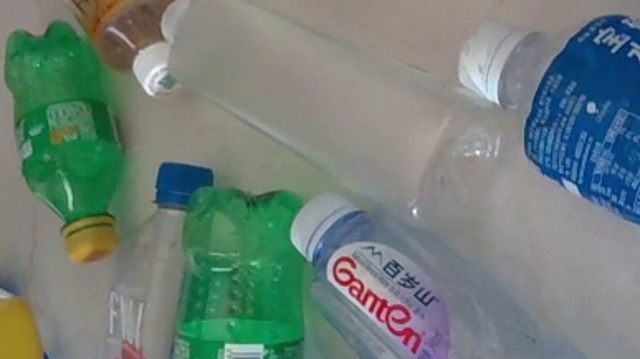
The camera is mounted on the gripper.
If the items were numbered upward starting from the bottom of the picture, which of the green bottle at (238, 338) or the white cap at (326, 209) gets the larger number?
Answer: the white cap
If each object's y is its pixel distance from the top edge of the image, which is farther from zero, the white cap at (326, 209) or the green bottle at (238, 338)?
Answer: the green bottle
